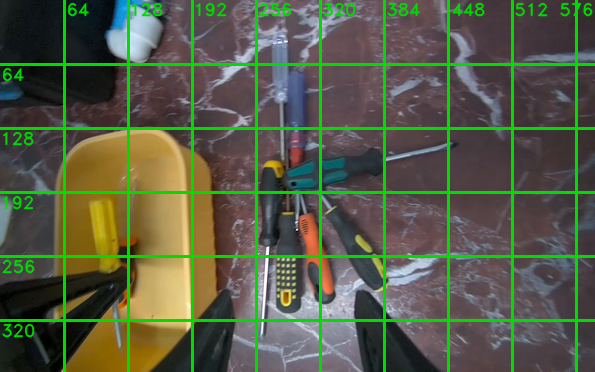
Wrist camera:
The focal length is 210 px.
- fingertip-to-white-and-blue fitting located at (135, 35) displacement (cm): left by 20.2 / up by 12.6 / forward by 25.1
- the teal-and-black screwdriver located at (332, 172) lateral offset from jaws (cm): right by 3.7
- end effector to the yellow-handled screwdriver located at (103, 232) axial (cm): 9.4
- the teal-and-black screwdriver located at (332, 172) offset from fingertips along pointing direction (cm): 12.3
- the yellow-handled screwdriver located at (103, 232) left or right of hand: left
